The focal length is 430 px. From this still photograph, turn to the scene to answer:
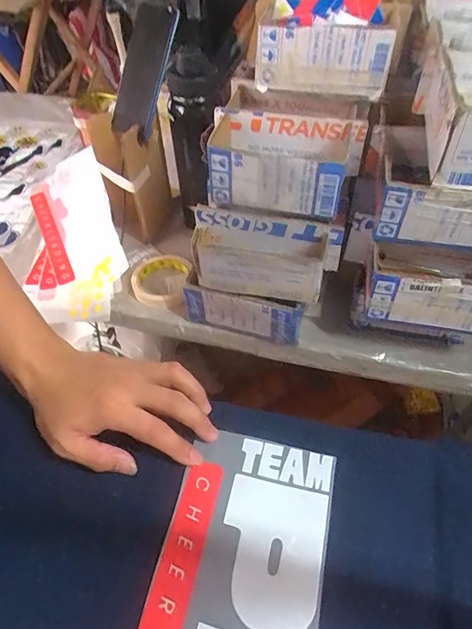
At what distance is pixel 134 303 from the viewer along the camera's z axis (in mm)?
656

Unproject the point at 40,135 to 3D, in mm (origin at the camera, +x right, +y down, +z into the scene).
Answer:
(-446, -408, 990)

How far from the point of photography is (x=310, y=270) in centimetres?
48.8

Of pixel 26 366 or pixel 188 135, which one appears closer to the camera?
pixel 26 366

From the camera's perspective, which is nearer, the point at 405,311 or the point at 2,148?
the point at 405,311

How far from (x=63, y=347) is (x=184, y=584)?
0.216 metres

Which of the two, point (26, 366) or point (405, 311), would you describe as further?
point (405, 311)

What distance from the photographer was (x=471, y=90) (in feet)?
1.505

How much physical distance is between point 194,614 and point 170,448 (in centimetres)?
11.4

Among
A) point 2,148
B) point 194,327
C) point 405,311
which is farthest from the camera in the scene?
point 2,148

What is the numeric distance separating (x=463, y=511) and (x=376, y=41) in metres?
0.451

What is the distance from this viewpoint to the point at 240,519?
0.332 m

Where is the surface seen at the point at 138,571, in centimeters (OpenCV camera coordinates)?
(-7.6, 20.0, 33.8)

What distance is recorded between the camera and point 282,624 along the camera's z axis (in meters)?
0.291

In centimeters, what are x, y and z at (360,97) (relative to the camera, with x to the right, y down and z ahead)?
(14.8, -25.9, 51.8)

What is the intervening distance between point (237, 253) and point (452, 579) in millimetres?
349

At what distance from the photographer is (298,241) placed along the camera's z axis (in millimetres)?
534

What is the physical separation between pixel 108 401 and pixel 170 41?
1.525 ft

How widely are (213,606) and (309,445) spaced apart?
0.448 feet

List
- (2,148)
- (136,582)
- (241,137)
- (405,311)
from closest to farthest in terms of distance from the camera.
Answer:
(136,582), (405,311), (241,137), (2,148)

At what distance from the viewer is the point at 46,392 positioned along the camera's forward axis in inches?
14.31

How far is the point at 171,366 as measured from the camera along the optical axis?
38.1 centimetres

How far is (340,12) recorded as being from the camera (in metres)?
0.498
